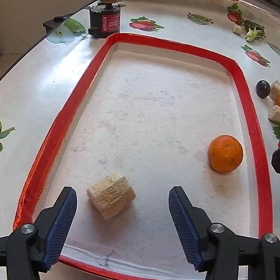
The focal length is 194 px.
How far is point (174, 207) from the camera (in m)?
0.106
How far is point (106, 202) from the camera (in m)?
0.133
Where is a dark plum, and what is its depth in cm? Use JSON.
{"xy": [263, 88], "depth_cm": 24.1}
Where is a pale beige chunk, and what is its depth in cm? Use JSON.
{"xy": [111, 199], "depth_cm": 13.5}
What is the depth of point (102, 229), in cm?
14.5
